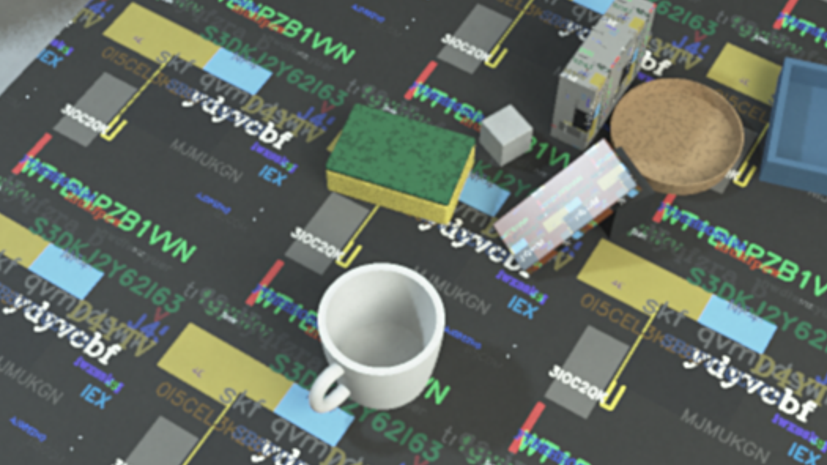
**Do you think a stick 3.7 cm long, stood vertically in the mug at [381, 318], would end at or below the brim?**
Yep.

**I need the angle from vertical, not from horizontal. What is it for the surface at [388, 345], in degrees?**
90

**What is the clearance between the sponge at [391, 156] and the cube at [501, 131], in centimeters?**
1.7

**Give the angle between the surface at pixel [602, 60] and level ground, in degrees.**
1

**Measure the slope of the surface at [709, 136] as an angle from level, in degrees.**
0

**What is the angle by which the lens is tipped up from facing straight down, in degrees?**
32

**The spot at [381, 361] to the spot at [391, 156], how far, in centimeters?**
16.9

